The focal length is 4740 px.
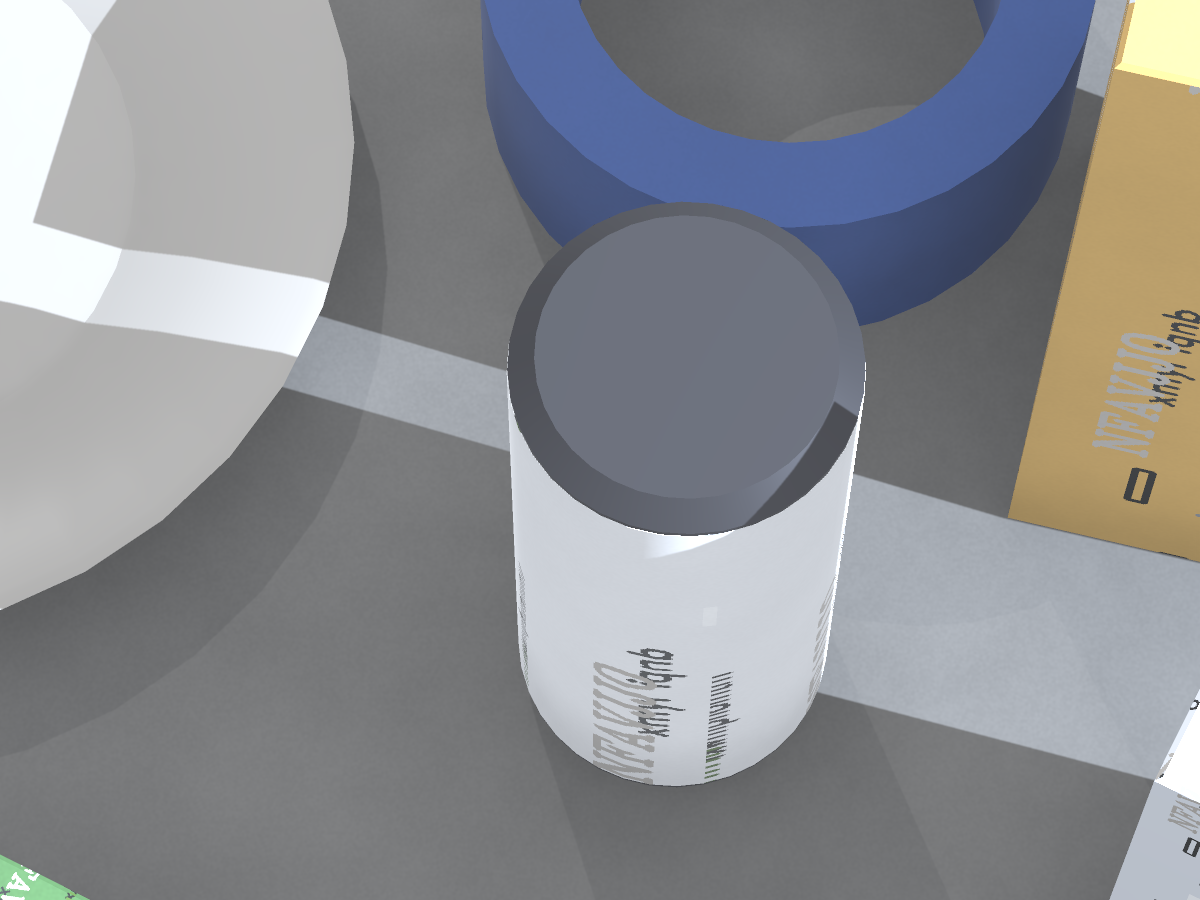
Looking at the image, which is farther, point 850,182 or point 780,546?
point 850,182

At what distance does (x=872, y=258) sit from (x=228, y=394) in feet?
0.37

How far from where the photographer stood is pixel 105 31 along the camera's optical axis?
2.818 ft

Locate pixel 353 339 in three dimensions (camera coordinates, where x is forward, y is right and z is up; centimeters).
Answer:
(84.3, -4.4, 2.0)

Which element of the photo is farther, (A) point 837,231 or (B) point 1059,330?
(A) point 837,231

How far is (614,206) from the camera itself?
813 mm

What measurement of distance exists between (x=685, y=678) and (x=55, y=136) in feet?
0.58

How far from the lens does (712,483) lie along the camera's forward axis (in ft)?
2.26

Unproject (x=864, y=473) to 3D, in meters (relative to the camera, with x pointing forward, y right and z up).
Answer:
(0.834, 0.047, -0.004)

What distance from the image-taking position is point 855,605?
82.5 centimetres

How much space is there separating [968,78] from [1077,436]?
6.6cm

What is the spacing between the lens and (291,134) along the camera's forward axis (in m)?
0.84

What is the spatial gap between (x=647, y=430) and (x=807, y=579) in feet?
0.18

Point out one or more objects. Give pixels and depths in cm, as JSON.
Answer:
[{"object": "can", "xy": [680, 487], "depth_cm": 69.0}]

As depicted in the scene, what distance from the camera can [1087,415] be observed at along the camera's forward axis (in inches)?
30.65

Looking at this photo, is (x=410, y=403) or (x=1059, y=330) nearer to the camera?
(x=1059, y=330)

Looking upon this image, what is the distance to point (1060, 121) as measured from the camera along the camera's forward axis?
83.1 cm

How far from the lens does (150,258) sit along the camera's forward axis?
84.1cm
